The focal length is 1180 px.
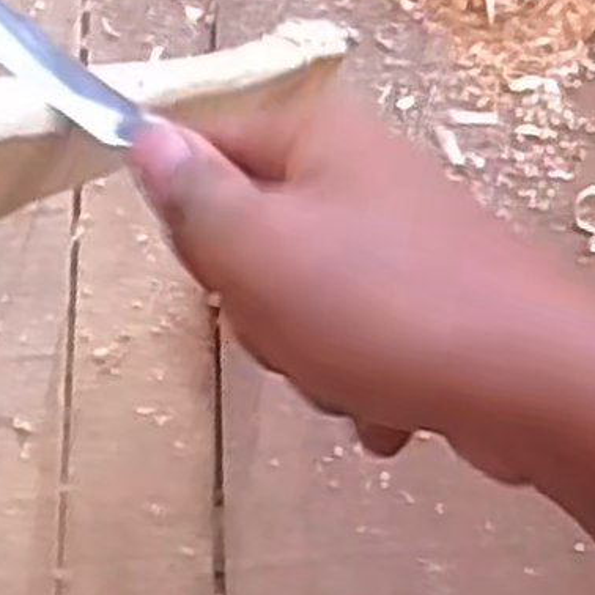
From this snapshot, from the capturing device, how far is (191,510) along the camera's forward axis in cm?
52.1

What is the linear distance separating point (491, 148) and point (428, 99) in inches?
1.53

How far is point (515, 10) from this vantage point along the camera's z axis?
567mm

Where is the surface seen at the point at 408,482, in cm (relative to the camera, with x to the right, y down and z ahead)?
(4.8, 7.9, 51.5)

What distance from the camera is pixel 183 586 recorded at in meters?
0.515

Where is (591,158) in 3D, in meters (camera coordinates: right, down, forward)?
(0.141, -0.067, 0.558)

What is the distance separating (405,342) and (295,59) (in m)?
0.250

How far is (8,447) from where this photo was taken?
52.9cm

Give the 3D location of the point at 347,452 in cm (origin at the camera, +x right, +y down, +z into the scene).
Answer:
(2.2, 6.7, 51.7)

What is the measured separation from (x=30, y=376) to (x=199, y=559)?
0.361 feet

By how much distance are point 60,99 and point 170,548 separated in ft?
0.859

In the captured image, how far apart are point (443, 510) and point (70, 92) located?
0.897 feet

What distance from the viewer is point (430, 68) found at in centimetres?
57.4

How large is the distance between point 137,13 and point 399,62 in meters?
0.134

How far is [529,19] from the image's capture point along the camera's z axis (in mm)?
571

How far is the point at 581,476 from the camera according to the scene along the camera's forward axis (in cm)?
25.9

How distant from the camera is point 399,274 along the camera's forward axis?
250mm

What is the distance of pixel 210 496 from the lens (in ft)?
1.709
